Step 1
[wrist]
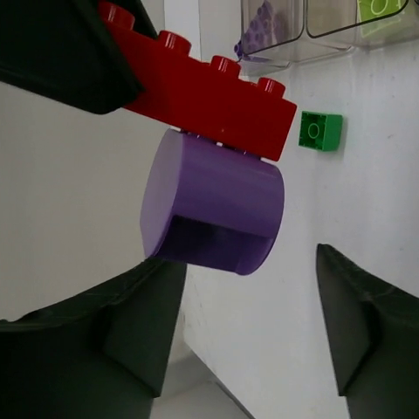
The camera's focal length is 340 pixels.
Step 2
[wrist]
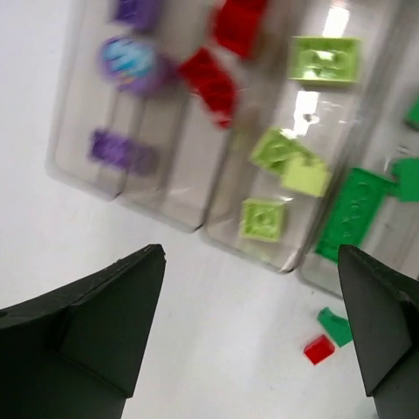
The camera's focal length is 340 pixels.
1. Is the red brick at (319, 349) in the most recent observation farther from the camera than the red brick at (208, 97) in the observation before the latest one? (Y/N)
Y
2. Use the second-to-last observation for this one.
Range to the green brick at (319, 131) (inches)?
11.7
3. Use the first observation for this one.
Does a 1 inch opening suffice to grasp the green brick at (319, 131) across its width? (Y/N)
N
